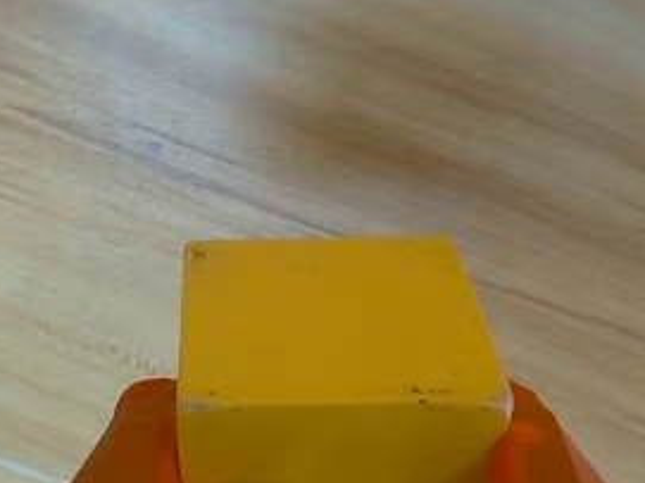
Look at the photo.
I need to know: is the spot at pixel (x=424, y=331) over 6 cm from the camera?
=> Yep.
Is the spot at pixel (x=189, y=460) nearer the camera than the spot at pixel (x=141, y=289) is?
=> Yep.
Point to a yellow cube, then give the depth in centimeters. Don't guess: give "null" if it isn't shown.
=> (x=339, y=410), 11.6 cm
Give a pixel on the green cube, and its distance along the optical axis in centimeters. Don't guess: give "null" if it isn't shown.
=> null
